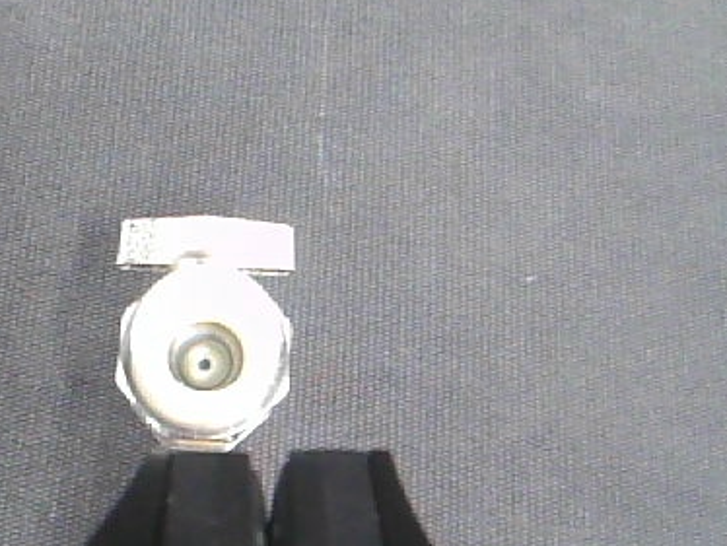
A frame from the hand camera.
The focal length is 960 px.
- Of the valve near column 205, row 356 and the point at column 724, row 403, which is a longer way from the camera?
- The point at column 724, row 403
